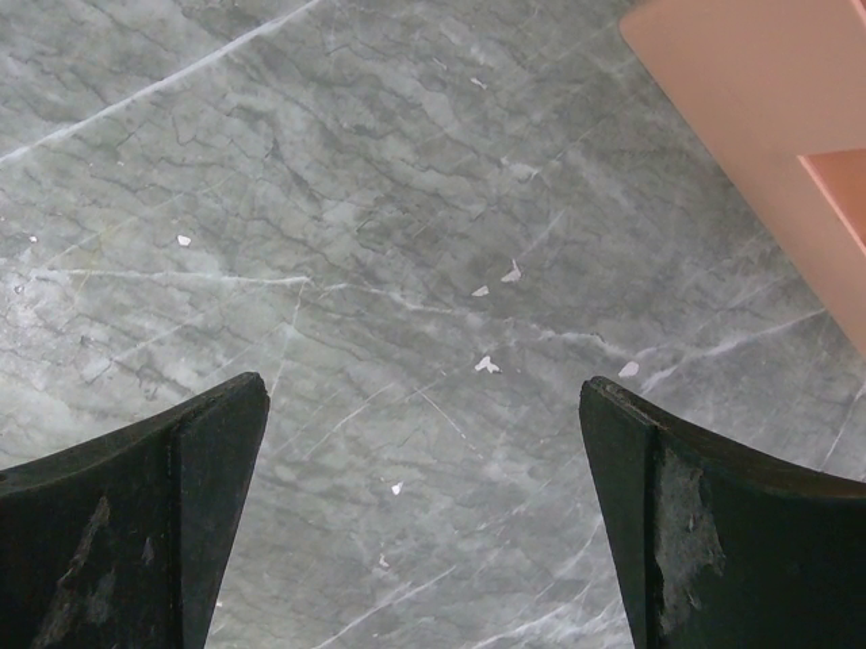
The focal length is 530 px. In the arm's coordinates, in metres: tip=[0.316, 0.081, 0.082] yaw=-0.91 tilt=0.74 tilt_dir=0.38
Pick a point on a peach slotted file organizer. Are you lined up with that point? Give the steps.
Peach slotted file organizer: pixel (765, 75)
Going straight down, the gripper lands at: (391, 330)
Offset right in the image ≈ 0.127 m
Offset up in the image ≈ 0.096 m
Image right, in the arm's axes = (cos(yaw), sin(yaw)) = (cos(-0.91), sin(-0.91)) = (0.614, -0.790)
Image up, in the arm's axes = (-sin(yaw), cos(yaw)) = (0.790, 0.614)
Move = offset right × image right + offset up × image up = 0.127 × (0.614, -0.790) + 0.096 × (0.790, 0.614) = (0.154, -0.041) m
Goal = tip + move = (0.316, 0.081) + (0.154, -0.041) = (0.470, 0.040) m
Length of the move = √(0.154² + (-0.041)²) = 0.159 m
Lined up (within 0.02 m)? 0.159 ≥ 0.02, so no
